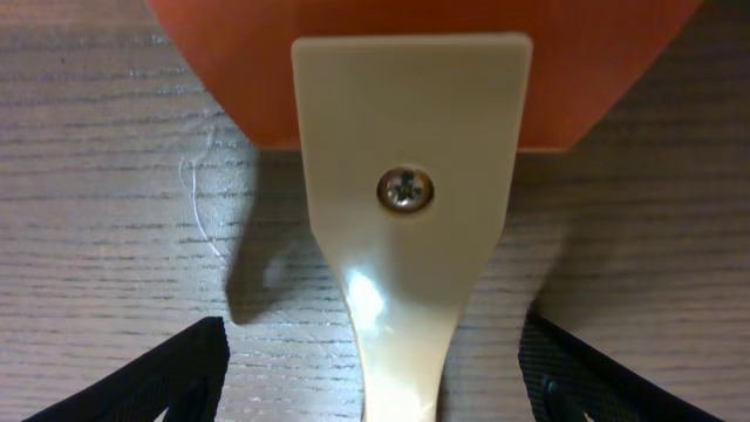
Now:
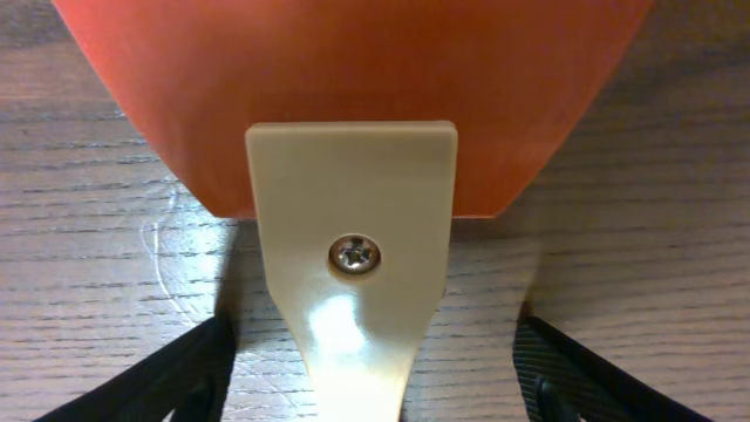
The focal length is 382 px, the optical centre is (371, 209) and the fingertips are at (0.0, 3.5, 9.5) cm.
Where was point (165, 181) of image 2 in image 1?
[204, 114]
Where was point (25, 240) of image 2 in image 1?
[67, 177]
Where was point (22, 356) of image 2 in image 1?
[70, 295]
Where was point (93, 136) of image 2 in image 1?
[130, 65]
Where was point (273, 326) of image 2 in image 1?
[310, 273]
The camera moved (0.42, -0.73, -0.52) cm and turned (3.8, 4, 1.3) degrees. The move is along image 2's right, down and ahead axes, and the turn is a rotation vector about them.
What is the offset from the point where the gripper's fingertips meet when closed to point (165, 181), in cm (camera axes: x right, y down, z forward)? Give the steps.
Match in image 1: (204, 114)
Lens distortion: small
With the camera's turn undone = (204, 114) rotated by (-3.8, -4, -1.3) degrees = (172, 142)
Disparity in y = 142 - 181 = -39 px
Pixels from centre = 142 - 209 = -67 px
Depth = (focal length × move down - pixels from centre × move ahead) / disparity = (382 × (-0.73) - (-67) × (-0.52)) / (-39) = (-278.86 - 34.84) / (-39) = -313.7 / (-39) = 8.0 cm
Right of the camera = (x - centre x) × depth / focal length = (165 - 371) × 8.0 / 382 = -4.3 cm
Down from the camera = (y - centre y) × depth / focal length = (181 - 209) × 8.0 / 382 = -0.6 cm
From the fingertips = (right, down, depth) - fingertips = (-4.3, -0.6, 8.0) - (0.0, 3.5, 9.5) = (-4.3, -4.1, -1.5) cm
Would the fingertips close on that exact spot? no
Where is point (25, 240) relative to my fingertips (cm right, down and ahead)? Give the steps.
Match in image 1: (67, 177)
Lens distortion: small
With the camera's turn undone = (67, 177) rotated by (-3.8, -4, -1.3) degrees = (21, 209)
Disparity in y = 209 - 240 = -31 px
Pixels from centre = 209 - 209 = 0 px
Depth = (focal length × move down - pixels from centre × move ahead) / disparity = (382 × (-0.73) - 0 × (-0.52)) / (-31) = (-278.86 - 0) / (-31) = -278.86 / (-31) = 9.0 cm
Right of the camera ≈ -8.3 cm
Down from the camera ≈ 0.8 cm
From the fingertips = (right, down, depth) - fingertips = (-8.3, 0.8, 9.0) - (0.0, 3.5, 9.5) = (-8.3, -2.7, -0.5) cm
Would the fingertips close on that exact spot? no
